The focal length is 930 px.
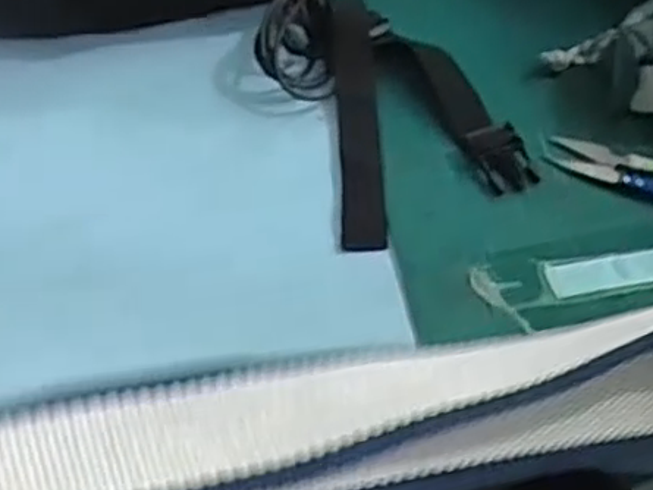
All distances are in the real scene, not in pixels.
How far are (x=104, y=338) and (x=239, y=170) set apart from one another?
120 millimetres

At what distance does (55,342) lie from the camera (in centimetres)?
46.4

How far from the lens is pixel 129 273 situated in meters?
0.49

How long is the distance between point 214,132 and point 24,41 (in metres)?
0.15

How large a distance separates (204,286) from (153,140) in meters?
0.11

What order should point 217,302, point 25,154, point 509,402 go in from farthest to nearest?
point 25,154, point 217,302, point 509,402

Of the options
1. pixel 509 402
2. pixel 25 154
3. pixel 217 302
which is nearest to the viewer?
pixel 509 402

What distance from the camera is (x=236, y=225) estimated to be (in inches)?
19.74

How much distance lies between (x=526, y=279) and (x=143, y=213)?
0.21m

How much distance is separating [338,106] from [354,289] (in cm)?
12.4

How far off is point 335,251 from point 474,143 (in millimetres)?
102

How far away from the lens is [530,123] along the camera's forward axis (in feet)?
1.73

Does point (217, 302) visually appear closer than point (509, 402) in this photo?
No

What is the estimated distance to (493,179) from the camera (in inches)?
19.53

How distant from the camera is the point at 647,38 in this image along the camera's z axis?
1.660 ft

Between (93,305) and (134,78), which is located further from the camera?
(134,78)

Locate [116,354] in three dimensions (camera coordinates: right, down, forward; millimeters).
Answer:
(-103, 54, 463)

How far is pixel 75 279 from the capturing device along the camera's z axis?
0.49m

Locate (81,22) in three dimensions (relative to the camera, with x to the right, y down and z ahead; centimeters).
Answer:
(-15.6, -14.2, 60.0)

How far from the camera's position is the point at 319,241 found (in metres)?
0.48

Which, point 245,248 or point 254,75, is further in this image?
point 254,75

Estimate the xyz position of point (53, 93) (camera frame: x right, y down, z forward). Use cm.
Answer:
(-16.3, -9.1, 56.4)

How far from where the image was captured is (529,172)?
1.631ft
